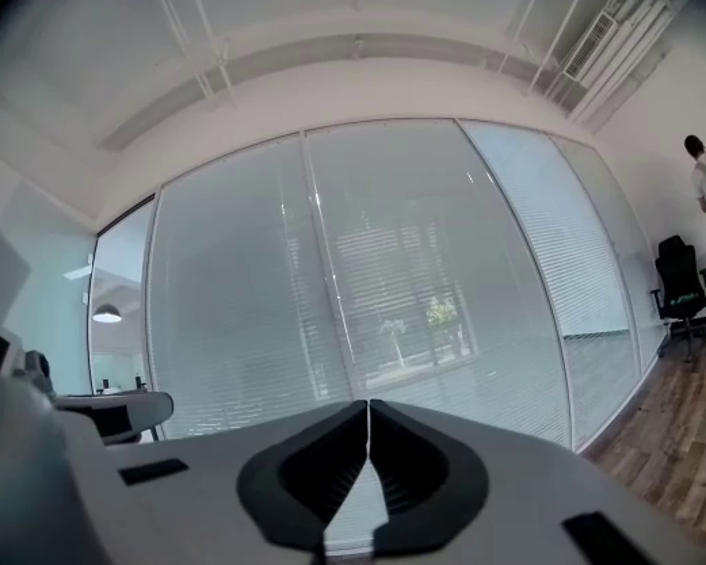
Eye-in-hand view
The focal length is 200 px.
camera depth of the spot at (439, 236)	98.6 centimetres
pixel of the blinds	(392, 286)
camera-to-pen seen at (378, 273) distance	Not found
